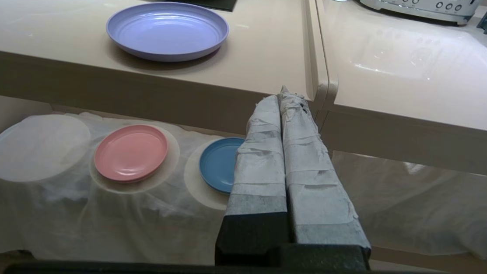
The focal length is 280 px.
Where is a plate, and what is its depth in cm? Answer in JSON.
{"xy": [167, 29], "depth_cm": 50.9}
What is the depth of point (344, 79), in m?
0.465
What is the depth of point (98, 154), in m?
0.769
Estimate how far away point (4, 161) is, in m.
0.737
